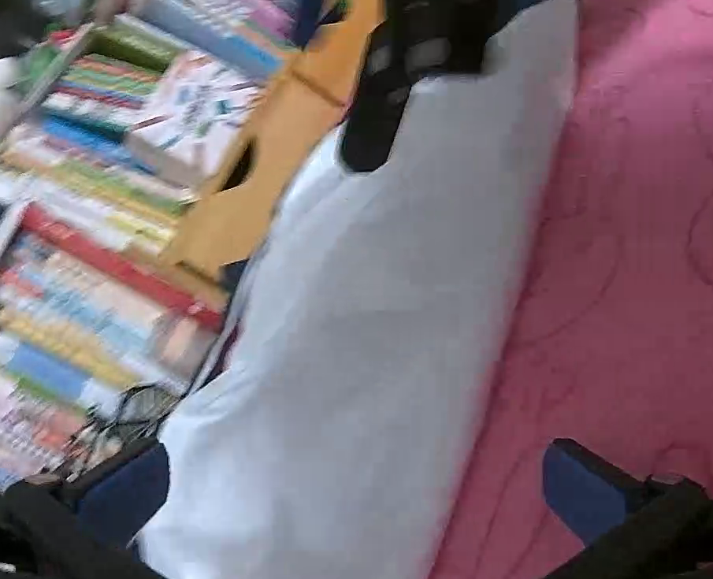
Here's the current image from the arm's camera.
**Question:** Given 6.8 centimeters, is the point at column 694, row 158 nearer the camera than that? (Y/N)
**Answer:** N

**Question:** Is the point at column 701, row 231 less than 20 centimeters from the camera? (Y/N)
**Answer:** Y

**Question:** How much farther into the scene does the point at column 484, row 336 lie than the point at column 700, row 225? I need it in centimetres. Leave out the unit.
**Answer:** 4.8

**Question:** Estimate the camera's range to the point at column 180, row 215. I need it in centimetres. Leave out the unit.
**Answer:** 57.7

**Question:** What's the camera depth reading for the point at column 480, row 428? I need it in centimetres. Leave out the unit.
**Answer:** 19.1

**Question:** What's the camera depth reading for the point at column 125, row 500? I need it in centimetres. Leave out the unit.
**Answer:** 10.7

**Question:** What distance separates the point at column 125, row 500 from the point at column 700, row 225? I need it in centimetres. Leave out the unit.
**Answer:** 16.8

